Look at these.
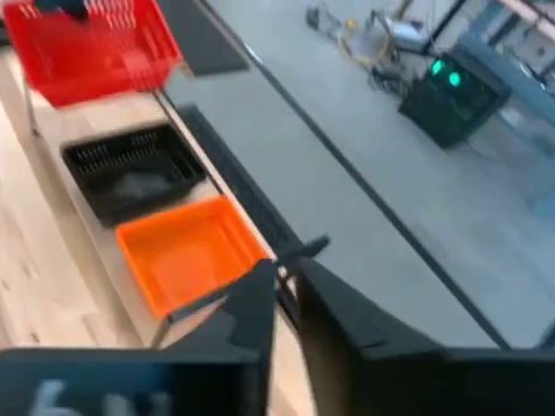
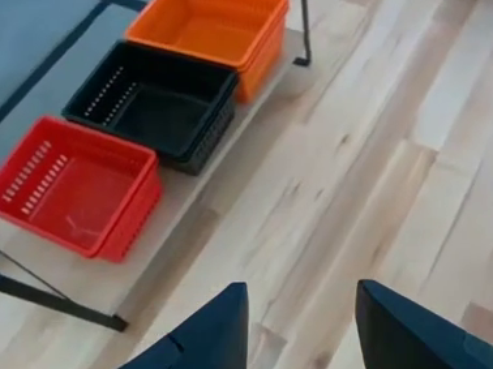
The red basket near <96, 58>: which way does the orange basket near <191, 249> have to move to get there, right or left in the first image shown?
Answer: left
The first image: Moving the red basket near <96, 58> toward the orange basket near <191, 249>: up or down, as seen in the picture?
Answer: down
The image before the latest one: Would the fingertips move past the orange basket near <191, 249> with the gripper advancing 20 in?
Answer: yes
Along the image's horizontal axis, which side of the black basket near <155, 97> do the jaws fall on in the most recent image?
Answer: right
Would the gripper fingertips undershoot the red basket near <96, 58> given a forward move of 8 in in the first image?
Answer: yes
